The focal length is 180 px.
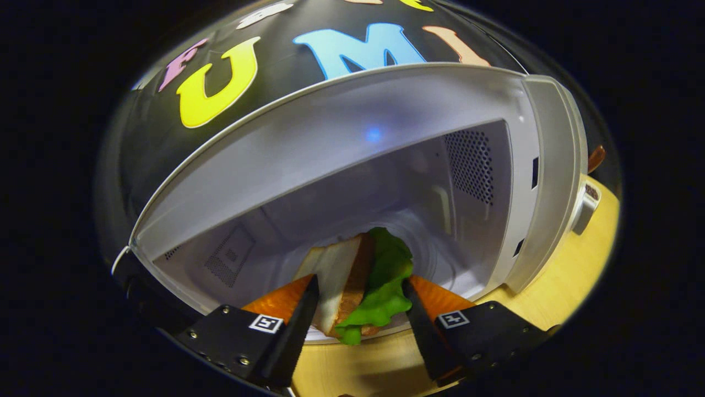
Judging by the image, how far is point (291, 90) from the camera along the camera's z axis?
1.066ft

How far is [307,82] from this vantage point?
1.061 ft

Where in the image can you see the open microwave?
[386, 149]

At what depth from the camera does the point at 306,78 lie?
0.32m

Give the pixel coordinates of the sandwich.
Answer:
[357,286]

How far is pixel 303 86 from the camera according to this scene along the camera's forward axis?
32.7cm

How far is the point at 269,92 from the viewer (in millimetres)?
316

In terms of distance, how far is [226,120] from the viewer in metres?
0.31
